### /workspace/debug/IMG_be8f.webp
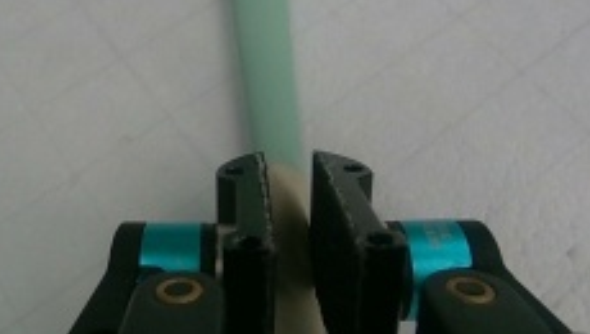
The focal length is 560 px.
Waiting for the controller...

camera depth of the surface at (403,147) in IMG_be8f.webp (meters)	0.124
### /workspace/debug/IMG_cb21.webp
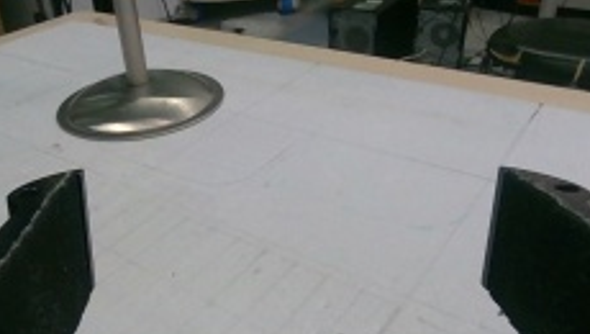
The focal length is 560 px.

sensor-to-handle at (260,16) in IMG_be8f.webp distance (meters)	0.134
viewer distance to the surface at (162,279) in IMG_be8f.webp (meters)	0.067
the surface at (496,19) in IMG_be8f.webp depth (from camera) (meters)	0.141
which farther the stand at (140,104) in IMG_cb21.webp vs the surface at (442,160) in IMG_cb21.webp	stand at (140,104) in IMG_cb21.webp
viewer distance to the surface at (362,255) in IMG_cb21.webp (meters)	0.304
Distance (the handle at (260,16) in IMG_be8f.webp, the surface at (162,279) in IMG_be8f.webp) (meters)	0.084
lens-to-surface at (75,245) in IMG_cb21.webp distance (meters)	0.089
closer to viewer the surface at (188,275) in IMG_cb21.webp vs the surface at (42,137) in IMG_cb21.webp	surface at (188,275) in IMG_cb21.webp
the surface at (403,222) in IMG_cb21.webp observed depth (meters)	0.330
